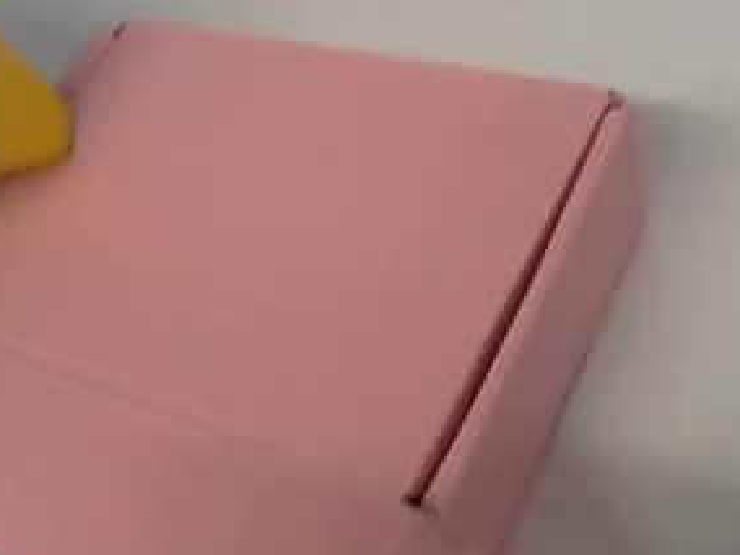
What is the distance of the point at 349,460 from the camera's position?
16.9 cm

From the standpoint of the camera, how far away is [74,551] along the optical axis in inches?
6.86

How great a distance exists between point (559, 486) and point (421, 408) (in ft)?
0.186

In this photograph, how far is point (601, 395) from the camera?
0.724 ft

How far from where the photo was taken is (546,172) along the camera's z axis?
0.190 m

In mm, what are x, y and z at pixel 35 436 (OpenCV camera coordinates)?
(-62, 30, 189)

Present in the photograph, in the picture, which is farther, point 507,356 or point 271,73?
point 271,73

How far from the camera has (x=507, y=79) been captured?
0.665ft

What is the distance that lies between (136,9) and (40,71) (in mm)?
38

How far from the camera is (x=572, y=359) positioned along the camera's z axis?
215 mm

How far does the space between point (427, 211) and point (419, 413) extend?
42 millimetres

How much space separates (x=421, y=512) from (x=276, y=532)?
0.95 inches

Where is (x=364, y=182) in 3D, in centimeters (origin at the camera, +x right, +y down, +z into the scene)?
(-0.1, -1.8, 20.0)

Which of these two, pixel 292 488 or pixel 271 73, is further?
pixel 271 73

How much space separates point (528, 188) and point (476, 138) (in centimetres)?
1.6

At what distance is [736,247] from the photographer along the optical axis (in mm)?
229

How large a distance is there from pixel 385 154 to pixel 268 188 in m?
0.025

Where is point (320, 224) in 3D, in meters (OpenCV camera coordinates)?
(-0.009, -0.010, 0.198)

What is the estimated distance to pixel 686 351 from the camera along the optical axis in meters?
0.220

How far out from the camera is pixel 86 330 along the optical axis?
0.654 feet
